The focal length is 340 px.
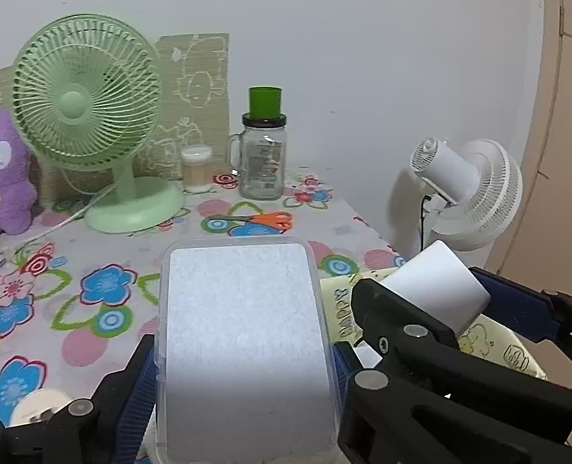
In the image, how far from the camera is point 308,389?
9.4 centimetres

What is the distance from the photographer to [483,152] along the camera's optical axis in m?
0.714

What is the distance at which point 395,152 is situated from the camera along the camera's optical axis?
83.1cm

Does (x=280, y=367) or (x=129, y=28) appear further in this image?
(x=129, y=28)

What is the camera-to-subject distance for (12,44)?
0.380 meters

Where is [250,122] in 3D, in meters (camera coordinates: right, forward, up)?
(-0.053, 0.516, 0.175)

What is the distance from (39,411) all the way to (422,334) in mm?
308

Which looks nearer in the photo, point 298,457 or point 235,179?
point 298,457

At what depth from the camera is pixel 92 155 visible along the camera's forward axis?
38.2cm

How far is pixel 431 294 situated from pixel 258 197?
47.0cm

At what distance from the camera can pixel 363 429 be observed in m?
0.061

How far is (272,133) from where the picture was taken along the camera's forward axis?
526 mm

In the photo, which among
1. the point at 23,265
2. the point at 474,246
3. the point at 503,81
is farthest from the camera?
the point at 503,81

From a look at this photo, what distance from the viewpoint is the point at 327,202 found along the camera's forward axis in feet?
1.929

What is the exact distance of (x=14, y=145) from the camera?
0.420 metres

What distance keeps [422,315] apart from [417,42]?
2.687 feet

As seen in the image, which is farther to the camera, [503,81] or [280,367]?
[503,81]

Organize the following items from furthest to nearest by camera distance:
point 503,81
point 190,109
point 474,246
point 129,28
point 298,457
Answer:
point 503,81 > point 474,246 > point 190,109 > point 129,28 > point 298,457

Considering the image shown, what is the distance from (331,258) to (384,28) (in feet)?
1.829

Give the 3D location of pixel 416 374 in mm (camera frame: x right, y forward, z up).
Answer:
(33, 75, -34)

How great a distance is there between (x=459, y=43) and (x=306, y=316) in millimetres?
947

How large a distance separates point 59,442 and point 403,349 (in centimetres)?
8.5

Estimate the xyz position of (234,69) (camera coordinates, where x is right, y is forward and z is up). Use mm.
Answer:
(-90, 586, 309)
